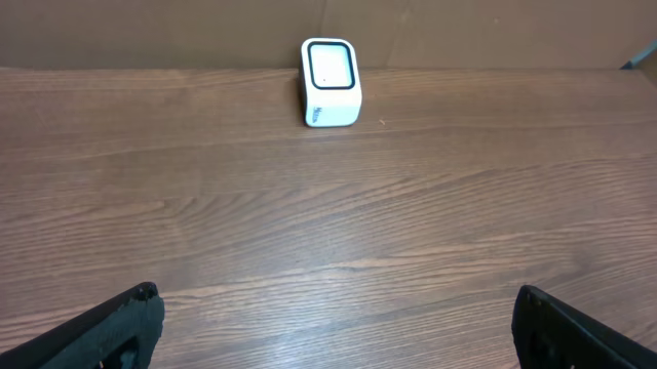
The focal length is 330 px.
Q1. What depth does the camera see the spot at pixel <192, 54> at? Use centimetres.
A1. 57.2 centimetres

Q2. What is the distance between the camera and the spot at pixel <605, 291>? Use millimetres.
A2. 510 millimetres

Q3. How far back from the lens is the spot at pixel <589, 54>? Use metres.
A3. 0.772 metres

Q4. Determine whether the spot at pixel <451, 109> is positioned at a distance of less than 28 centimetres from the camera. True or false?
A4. false

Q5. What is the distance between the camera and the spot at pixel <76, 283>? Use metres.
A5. 0.376 metres

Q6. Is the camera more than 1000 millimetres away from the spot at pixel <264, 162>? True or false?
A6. false

